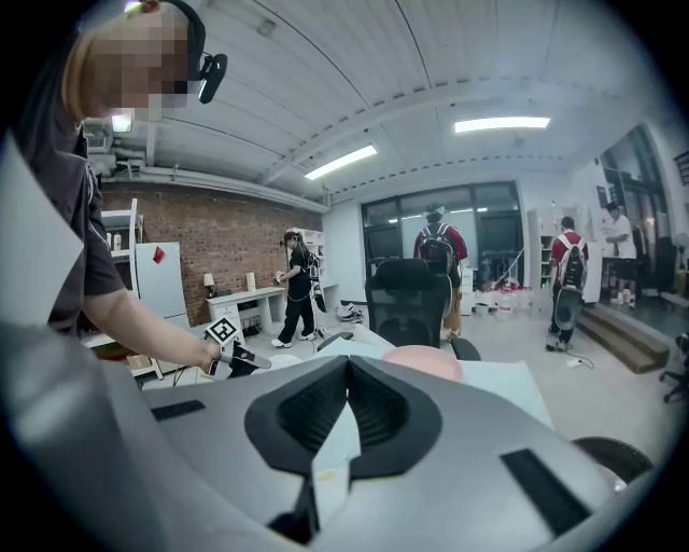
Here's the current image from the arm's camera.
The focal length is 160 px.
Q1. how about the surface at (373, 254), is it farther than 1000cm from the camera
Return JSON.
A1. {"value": false}

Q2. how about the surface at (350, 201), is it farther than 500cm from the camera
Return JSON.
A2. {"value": false}

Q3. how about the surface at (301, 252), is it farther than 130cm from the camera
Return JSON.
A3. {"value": true}

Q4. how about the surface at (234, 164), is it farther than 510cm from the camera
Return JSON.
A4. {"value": false}

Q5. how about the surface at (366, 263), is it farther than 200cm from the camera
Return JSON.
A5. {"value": true}

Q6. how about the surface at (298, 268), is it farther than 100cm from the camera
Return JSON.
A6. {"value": true}

